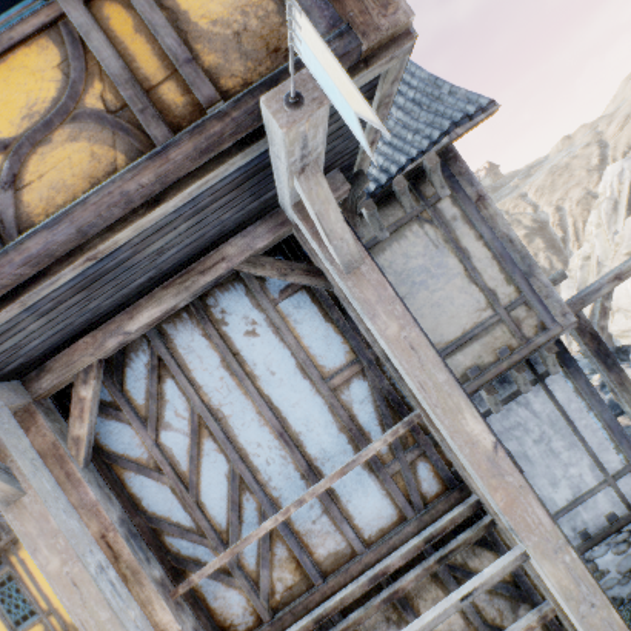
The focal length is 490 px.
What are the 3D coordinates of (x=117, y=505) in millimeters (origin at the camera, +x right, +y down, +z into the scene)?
(-1634, 1572, 4090)

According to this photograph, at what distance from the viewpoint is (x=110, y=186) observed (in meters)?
2.43

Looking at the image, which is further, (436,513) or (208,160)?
(436,513)

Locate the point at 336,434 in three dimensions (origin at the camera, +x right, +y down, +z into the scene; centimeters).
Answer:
(18, 105, 432)

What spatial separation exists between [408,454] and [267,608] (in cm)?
177

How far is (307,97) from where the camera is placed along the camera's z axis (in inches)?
87.7

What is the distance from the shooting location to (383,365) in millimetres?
4358

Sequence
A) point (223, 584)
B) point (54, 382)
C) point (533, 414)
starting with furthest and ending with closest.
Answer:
point (533, 414)
point (223, 584)
point (54, 382)

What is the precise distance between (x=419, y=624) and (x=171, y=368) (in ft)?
8.95

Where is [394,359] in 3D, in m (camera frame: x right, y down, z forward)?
(0.55, 0.31, 3.43)

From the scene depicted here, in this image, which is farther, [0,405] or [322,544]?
[322,544]

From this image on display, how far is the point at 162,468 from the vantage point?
4.24 m

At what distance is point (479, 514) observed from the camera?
14.0 feet

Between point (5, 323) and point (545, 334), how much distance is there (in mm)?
6202

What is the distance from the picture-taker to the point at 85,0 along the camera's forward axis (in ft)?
8.20

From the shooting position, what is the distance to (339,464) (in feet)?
14.1

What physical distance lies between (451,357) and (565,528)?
3180 mm

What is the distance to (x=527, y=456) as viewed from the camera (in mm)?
7286

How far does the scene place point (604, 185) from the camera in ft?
143

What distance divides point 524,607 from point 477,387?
2898mm

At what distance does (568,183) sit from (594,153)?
582 centimetres

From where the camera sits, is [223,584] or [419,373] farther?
[223,584]

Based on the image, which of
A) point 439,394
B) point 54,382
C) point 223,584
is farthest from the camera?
point 223,584
